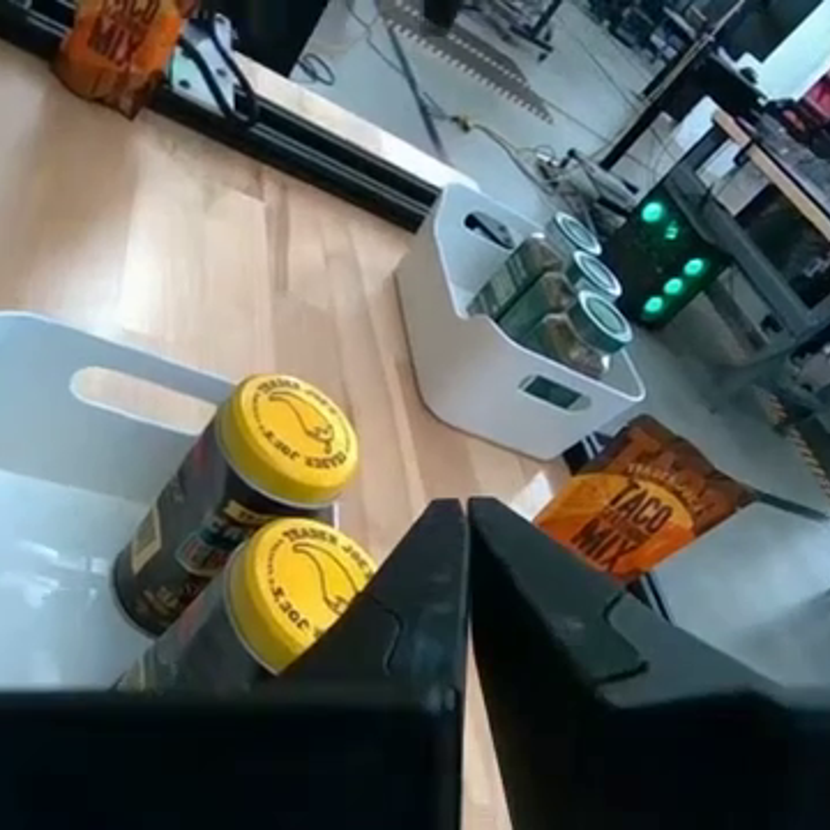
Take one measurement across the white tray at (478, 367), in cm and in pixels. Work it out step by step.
Real size ≈ 19.5 cm
Edge pixels: (417, 236), (579, 438)
Apparent size = √((579 − 417)² + (438 − 236)²) = 259 px
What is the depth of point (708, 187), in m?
3.48
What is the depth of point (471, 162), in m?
3.52
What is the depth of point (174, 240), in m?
0.47
